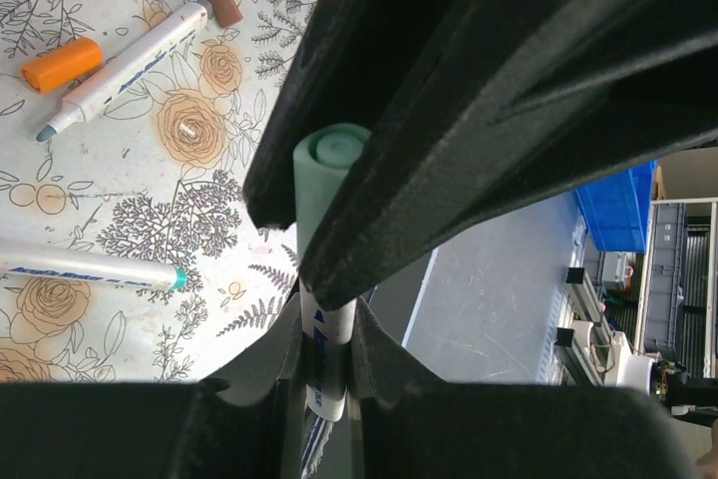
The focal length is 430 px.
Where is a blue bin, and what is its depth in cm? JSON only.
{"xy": [613, 200], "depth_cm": 71.4}
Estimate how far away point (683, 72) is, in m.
0.07
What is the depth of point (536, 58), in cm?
4.7
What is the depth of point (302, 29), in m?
0.28
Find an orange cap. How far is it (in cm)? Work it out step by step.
Position in the image: (55, 69)
Edge pixels: (28, 82), (99, 46)
Apparent span = sqrt((99 - 28)^2 + (82 - 46)^2) = 80 px
Actual span ≈ 3.2 cm
Depth = focal length * actual span / apparent span = 430 * 3.2 / 80 = 17.2 cm
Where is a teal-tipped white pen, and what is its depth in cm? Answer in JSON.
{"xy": [325, 155], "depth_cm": 6.1}
